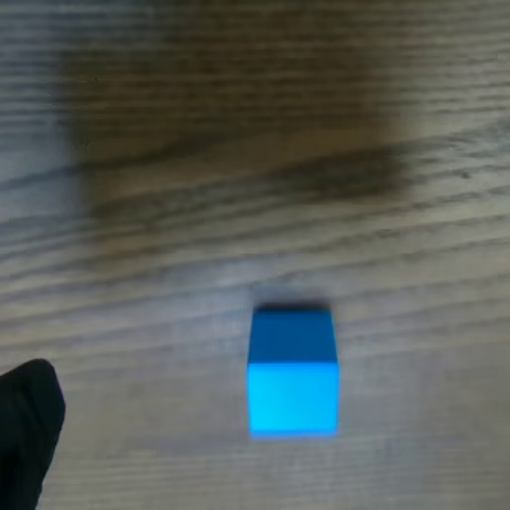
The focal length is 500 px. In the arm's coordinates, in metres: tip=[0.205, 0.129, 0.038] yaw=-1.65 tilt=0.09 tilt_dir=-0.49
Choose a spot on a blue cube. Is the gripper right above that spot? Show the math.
Blue cube: pixel (293, 367)
Spot straight below the gripper: (297, 263)
Gap right in the image: about -0.001 m
Gap up in the image: about -0.020 m
Image right, in the arm's axes = (cos(yaw), sin(yaw)) = (cos(-1.65), sin(-1.65)) = (-0.079, -0.997)
Image up, in the arm's axes = (-sin(yaw), cos(yaw)) = (0.997, -0.079)
Move = gap right * image right + gap up * image up = -0.001 * (-0.079, -0.997) + (-0.020) * (0.997, -0.079) = (-0.020, 0.003) m
New position = tip + move = (0.205, 0.129) + (-0.020, 0.003) = (0.185, 0.132) m
Length of the move = sqrt((-0.020)^2 + 0.003^2) = 0.02022 m
Lined up (within 0.02 m)? 0.02022 >= 0.02, so no
